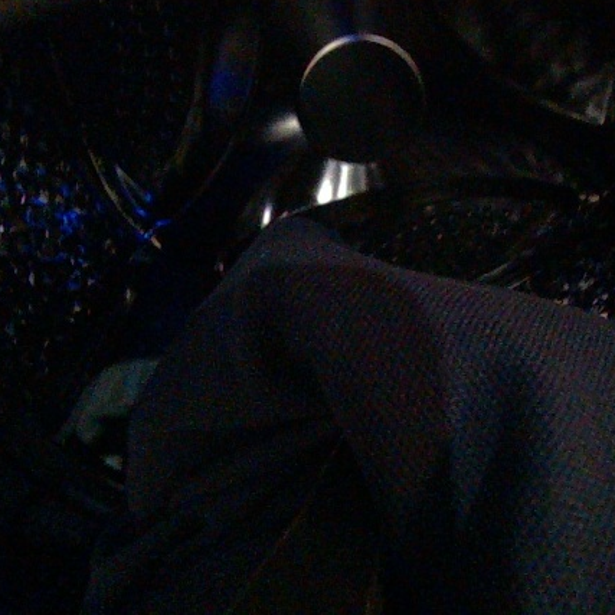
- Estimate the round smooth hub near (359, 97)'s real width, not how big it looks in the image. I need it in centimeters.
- 10.9 centimeters
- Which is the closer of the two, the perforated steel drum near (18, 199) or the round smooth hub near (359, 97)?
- the perforated steel drum
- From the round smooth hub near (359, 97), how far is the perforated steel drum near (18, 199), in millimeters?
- 271 millimeters
